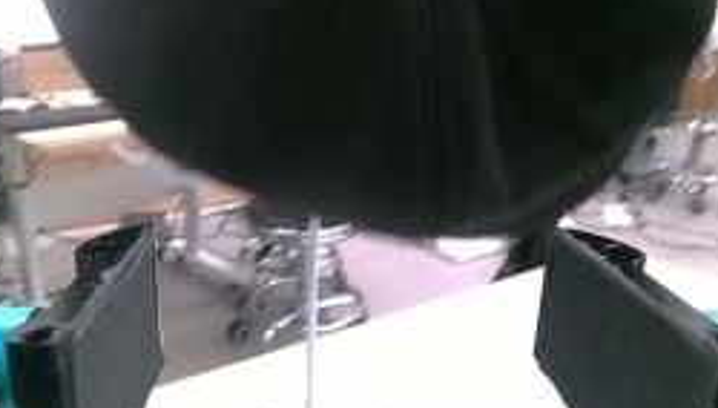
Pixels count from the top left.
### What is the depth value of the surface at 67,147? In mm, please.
About 1288 millimetres from the camera.

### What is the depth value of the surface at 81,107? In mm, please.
About 1523 millimetres from the camera.

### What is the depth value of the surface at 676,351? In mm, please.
About 76 millimetres from the camera.

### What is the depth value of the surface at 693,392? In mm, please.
About 73 millimetres from the camera.

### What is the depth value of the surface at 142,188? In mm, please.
About 1982 millimetres from the camera.

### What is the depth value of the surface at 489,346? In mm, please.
About 570 millimetres from the camera.

